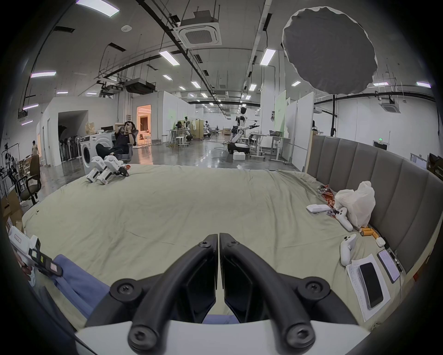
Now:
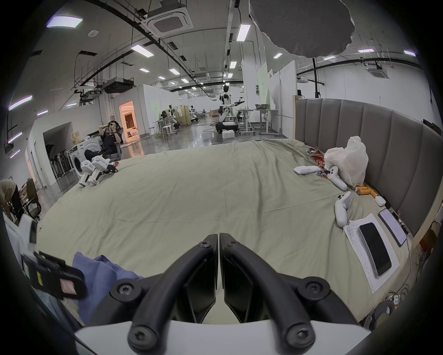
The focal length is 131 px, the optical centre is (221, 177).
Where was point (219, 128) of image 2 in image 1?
[231, 149]
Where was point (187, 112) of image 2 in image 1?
[201, 126]
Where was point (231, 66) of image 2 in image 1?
[250, 89]
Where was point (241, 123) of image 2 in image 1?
[252, 146]
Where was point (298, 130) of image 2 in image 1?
[311, 165]
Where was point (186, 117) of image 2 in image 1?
[199, 131]
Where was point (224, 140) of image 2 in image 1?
[234, 162]
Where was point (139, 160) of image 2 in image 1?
[152, 169]
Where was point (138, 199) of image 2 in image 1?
[152, 214]
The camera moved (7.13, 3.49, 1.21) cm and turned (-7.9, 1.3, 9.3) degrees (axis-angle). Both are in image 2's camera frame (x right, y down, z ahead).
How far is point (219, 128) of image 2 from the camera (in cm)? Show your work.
Match in image 1: (231, 149)
Lens distortion: small
With the camera's turn undone = (231, 149) rotated by (7.9, -1.3, -9.3) degrees = (222, 128)
Disparity in x = 222 − 219 = 3 px, too small to triangulate
Depth by eye ≈ 385.6 cm
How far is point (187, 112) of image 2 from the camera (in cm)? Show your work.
Match in image 1: (201, 126)
Lens distortion: too large to triangulate
Depth by eye ≈ 595.1 cm
